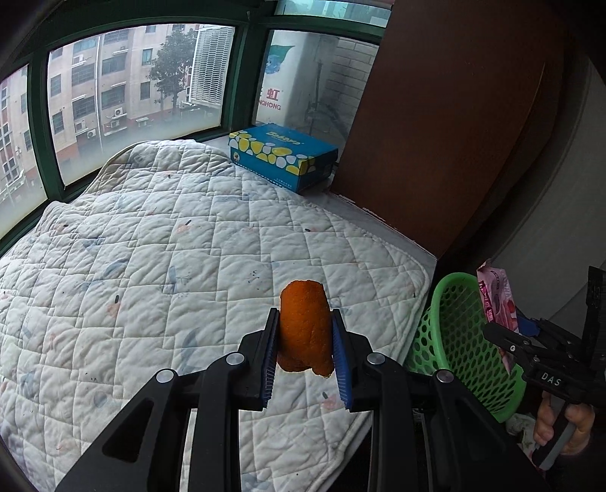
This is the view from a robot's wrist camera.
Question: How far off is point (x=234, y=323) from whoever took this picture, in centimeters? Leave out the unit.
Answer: 27.1

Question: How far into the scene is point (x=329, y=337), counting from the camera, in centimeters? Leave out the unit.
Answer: 10.4

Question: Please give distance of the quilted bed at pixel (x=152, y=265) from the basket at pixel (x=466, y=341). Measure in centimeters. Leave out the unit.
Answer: 61.7

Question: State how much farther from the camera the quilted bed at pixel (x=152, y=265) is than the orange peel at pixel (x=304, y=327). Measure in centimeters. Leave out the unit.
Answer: 19.2

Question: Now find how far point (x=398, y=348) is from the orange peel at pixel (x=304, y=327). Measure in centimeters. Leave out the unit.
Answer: 24.8

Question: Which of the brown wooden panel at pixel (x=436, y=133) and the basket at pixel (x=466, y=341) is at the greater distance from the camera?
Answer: basket

